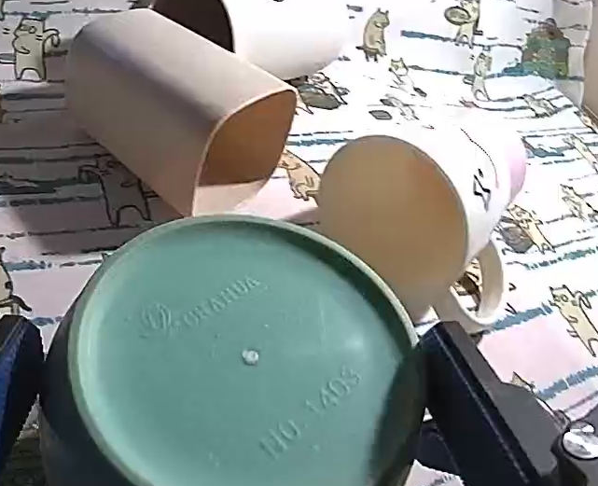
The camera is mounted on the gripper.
Question: Along the viewing direction, how far away is the spot at column 17, row 379?
Answer: 10.1 centimeters.

Question: In terms of distance to the camera, which is greater: the spot at column 155, row 381 or the spot at column 6, row 242?
Answer: The spot at column 6, row 242.

Question: Which one is less deep in the scene, the spot at column 489, row 417 or the spot at column 253, row 329?
Answer: The spot at column 489, row 417.

Question: How far off is the spot at column 329, row 367 from whoever took this picture?
Answer: 11.1 centimeters.

Question: Depth to the spot at column 550, row 187, please.
Answer: 40.2 centimeters.

